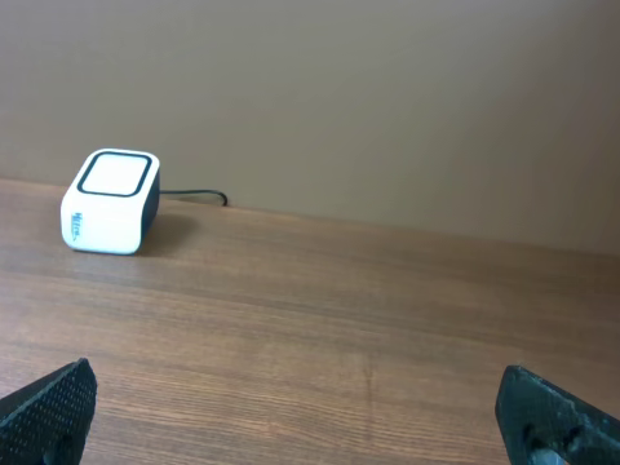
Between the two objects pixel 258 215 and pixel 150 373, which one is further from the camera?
pixel 258 215

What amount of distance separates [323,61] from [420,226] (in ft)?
0.924

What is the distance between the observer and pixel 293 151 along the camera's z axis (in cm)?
60.0

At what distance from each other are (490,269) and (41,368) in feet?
1.690

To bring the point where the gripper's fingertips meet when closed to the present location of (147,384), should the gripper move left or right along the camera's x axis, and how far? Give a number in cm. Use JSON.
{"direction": "left", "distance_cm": 12.1}

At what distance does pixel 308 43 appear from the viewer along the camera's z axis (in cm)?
53.5

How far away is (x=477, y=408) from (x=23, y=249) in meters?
0.487

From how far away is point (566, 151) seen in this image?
590mm

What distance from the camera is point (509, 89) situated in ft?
1.824

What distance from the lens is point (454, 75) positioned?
549 mm

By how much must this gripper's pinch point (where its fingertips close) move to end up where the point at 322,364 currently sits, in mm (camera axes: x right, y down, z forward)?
(14, 80, 268)

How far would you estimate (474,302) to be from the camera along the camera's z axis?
48.4cm

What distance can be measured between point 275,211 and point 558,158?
410 millimetres

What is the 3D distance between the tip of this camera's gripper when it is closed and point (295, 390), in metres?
0.256

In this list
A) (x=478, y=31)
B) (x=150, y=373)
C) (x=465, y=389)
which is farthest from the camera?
(x=478, y=31)

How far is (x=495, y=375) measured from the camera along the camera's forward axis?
0.382 m

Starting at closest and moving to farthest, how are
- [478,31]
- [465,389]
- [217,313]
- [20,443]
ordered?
[20,443] < [465,389] < [217,313] < [478,31]

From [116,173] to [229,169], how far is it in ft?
0.551

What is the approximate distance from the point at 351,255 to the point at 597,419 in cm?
47.8

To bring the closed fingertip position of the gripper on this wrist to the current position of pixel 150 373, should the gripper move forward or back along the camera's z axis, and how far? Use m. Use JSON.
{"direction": "forward", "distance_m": 0.232}

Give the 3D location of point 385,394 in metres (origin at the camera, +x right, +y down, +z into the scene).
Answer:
(0.061, 0.132, 0.343)

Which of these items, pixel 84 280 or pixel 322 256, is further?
pixel 322 256

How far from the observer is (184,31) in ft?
1.741

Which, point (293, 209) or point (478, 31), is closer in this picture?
point (478, 31)

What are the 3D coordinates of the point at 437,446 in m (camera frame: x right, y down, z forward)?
(0.092, 0.155, 0.306)

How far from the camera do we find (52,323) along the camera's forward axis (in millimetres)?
360

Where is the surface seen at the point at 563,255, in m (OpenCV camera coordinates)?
(0.379, 0.034, 0.635)
